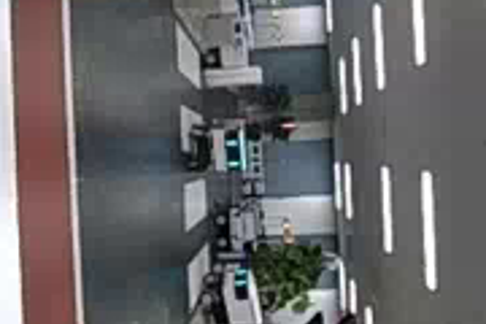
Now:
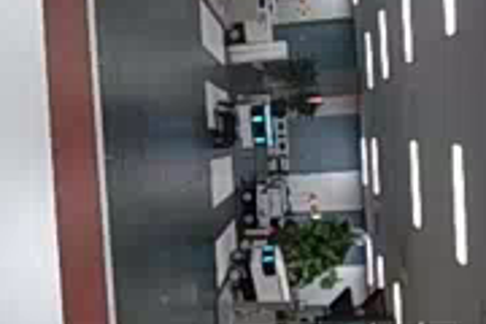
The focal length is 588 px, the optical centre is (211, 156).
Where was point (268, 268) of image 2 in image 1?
[241, 292]
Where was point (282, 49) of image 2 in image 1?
[257, 74]
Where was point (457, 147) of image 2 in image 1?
[427, 174]
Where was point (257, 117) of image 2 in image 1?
[232, 141]
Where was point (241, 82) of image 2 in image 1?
[216, 106]
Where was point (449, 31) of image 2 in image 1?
[419, 61]
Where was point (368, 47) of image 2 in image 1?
[342, 73]
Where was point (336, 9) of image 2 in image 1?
[311, 35]
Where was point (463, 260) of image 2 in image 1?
[432, 285]
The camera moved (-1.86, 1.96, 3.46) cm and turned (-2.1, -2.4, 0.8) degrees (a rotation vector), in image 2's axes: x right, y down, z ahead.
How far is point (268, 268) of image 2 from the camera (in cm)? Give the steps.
Match in image 1: (241, 292)
Lens distortion: small
Corrected for the turn = (241, 292) rotated by (2.1, 2.4, -0.8) degrees = (267, 269)
Shift in x = 267 − 268 = -1 px, too small to triangulate
Estimated depth ≈ 725.7 cm
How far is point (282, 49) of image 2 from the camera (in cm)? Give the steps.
Match in image 1: (257, 74)
Lens distortion: small
Corrected for the turn = (257, 74) rotated by (2.1, 2.4, -0.8) degrees = (281, 51)
Shift in y = 51 − 49 = 2 px, too small to triangulate
Estimated depth ≈ 879.3 cm
